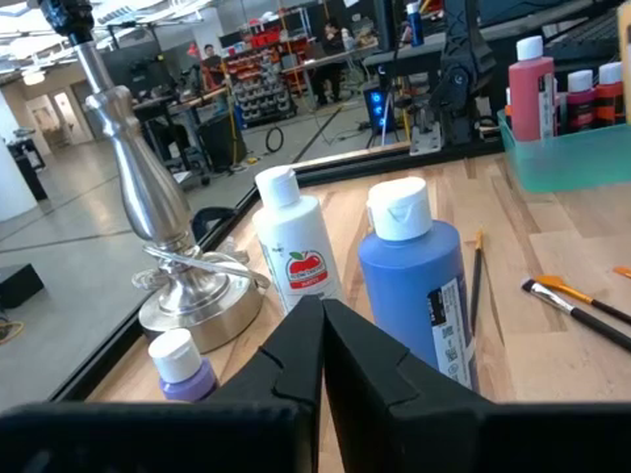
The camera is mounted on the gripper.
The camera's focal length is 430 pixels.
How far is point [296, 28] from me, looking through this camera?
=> 428.9 centimeters
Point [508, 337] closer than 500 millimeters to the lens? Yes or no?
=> Yes
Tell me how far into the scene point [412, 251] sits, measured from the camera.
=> 21.5 centimeters
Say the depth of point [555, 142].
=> 49.7 centimeters
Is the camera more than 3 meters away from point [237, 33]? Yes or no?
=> Yes
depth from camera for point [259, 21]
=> 426.7 centimeters
